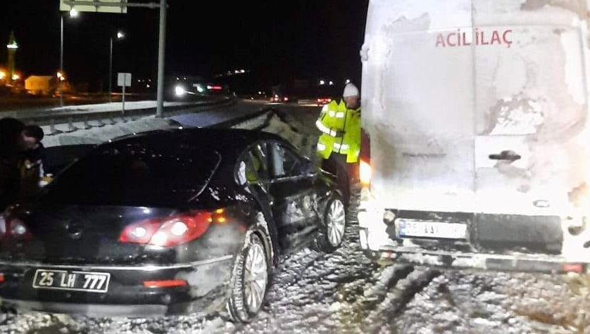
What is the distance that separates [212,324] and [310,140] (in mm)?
15286

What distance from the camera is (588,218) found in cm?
513

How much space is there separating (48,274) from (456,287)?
11.0 feet

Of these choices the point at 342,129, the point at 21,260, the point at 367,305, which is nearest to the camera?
the point at 21,260

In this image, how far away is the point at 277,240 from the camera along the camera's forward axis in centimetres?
600

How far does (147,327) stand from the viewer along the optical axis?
5.23 m

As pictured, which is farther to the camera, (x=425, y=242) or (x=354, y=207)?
(x=354, y=207)

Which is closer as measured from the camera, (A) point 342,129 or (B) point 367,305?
(B) point 367,305

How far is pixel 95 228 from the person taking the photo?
4795 mm

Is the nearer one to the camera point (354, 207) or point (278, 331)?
point (278, 331)

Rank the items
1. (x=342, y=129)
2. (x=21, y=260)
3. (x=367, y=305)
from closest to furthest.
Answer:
1. (x=21, y=260)
2. (x=367, y=305)
3. (x=342, y=129)

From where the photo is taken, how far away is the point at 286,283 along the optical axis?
6380 mm

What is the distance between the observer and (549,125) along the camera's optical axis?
202 inches

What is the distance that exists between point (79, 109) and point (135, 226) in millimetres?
31248

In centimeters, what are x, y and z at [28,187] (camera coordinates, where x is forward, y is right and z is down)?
(649, -240, 18)

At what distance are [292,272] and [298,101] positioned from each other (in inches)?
1912

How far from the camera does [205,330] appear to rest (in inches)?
204

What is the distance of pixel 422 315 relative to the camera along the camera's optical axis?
5442 millimetres

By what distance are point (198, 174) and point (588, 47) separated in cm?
295

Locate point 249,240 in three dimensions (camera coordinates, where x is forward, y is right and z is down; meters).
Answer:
(5.36, -0.34, 0.55)

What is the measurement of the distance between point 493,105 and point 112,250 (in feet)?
9.57

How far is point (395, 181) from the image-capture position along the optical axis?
18.8 ft

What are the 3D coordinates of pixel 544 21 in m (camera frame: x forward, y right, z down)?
(5.10, 1.78, -1.04)
